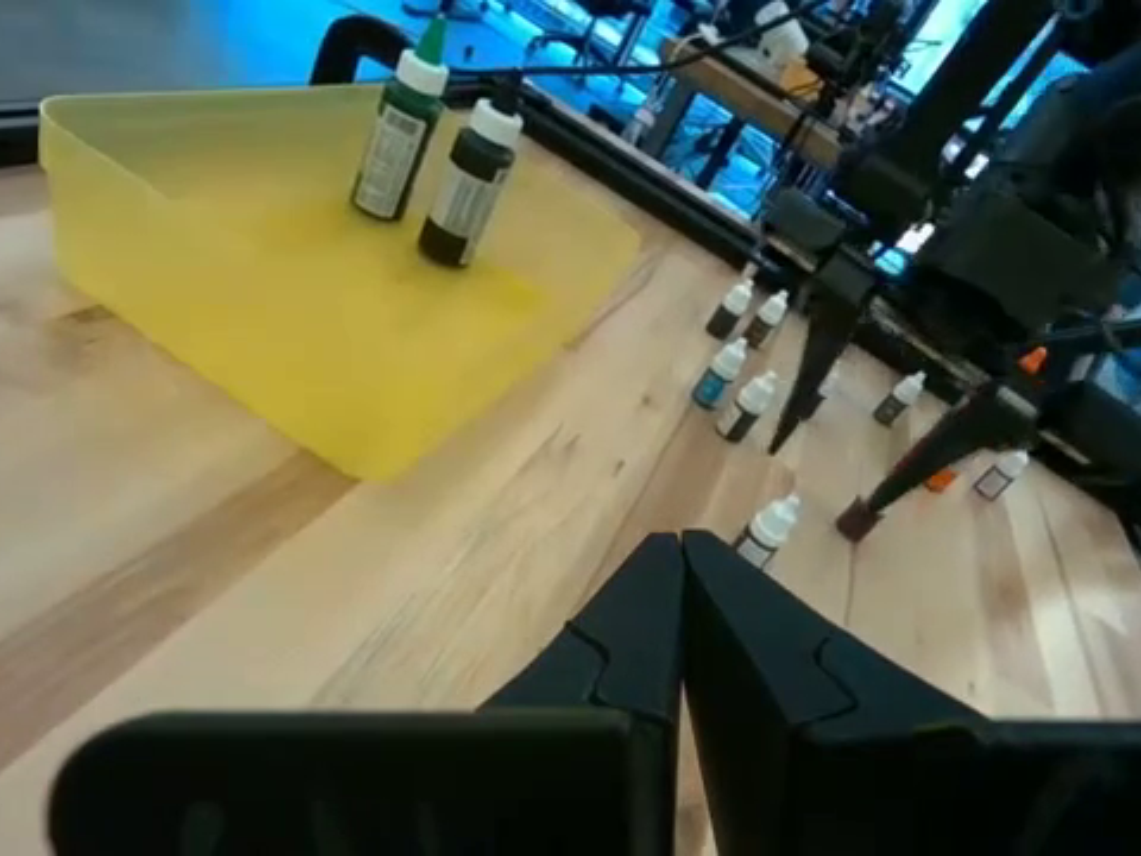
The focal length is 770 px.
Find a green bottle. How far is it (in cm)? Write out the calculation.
Pixel: (410, 108)
Opposite edges: (379, 107), (433, 126)
Span in the image = sqrt((433 - 379)^2 + (126 - 107)^2) = 57 px
True span: about 3.1 cm
Distance = focal length * true span / span in the image = 770 * 3.1 / 57 = 41.9 cm
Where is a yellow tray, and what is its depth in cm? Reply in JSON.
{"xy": [336, 345], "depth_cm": 27.8}
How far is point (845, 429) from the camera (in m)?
0.571
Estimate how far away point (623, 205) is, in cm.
73.2
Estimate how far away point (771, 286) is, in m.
0.727
